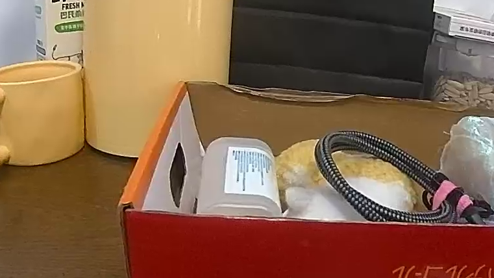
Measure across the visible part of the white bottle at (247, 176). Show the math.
Physical size ≈ 3.9 cm
Edge pixels: (200, 176), (276, 177)
Size in pixels = √((276 − 200)² + (177 − 176)²) = 76 px
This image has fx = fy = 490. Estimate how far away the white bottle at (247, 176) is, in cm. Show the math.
Distance = focal length × physical size / size in pixels = 490 × 3.9 / 76 = 25.1 cm
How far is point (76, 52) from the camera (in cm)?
45.2
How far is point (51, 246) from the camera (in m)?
0.28
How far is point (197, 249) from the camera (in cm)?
19.6
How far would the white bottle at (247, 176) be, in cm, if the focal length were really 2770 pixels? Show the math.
Distance = focal length × physical size / size in pixels = 2770 × 3.9 / 76 = 142.1 cm
